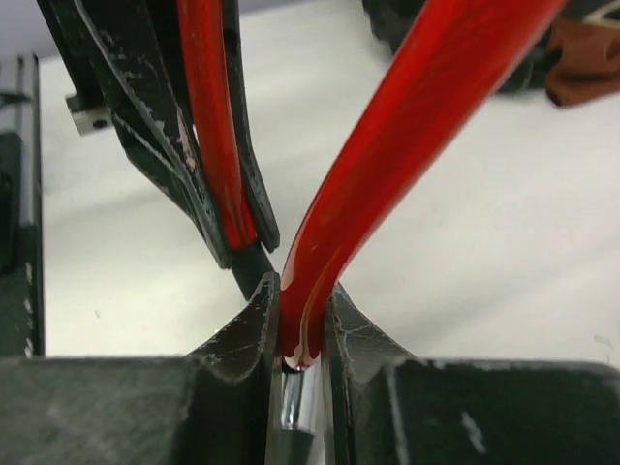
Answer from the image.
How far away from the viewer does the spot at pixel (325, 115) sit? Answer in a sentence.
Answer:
In camera coordinates, the spot at pixel (325, 115) has a depth of 422 mm.
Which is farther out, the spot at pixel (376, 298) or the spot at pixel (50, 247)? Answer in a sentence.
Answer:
Of the spot at pixel (376, 298) and the spot at pixel (50, 247), the one with the larger depth is the spot at pixel (50, 247).
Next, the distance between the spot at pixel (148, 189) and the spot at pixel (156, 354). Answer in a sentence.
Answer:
In the real scene, the spot at pixel (148, 189) and the spot at pixel (156, 354) are separated by 161 mm, point to point.
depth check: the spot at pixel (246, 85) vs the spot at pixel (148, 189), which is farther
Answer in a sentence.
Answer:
Measured from the camera, the farther of the spot at pixel (246, 85) and the spot at pixel (148, 189) is the spot at pixel (246, 85).
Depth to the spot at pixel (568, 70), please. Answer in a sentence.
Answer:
The distance from the camera to the spot at pixel (568, 70) is 405 mm.
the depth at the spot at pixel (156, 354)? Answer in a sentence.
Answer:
Looking through the camera, the spot at pixel (156, 354) is about 253 mm away.
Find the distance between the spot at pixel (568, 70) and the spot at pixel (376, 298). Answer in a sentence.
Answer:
The segment joining the spot at pixel (568, 70) and the spot at pixel (376, 298) has a length of 317 mm.
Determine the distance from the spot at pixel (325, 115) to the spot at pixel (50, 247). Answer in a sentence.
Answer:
The straight-line distance between the spot at pixel (325, 115) and the spot at pixel (50, 247) is 271 mm.
